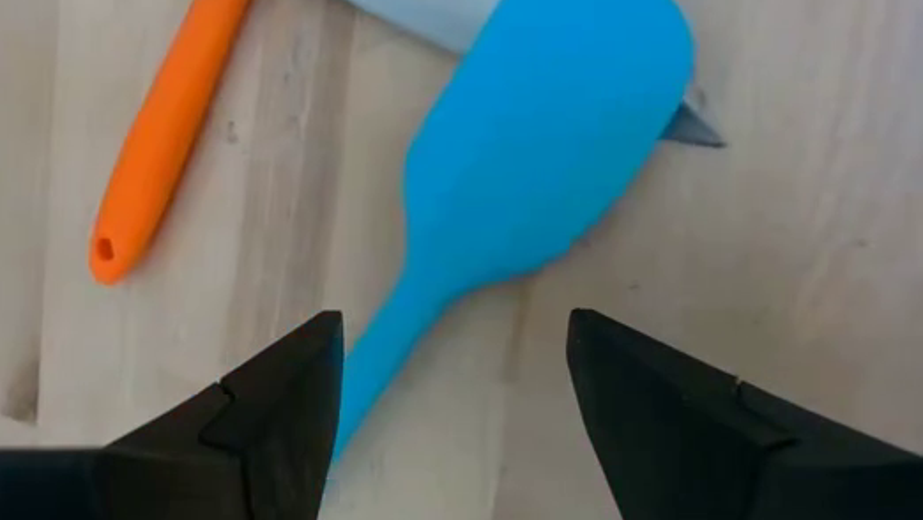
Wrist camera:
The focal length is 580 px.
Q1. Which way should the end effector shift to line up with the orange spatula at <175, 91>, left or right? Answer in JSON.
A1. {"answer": "left"}

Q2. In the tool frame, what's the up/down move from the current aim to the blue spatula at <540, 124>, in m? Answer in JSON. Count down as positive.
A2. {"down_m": -0.038}

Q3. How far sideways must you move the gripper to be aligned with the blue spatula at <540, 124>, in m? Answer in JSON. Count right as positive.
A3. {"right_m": 0.016}

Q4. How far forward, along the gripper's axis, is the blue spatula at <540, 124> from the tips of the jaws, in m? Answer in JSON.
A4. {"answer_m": 0.011}

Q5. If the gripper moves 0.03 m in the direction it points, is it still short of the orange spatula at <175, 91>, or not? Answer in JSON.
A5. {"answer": true}

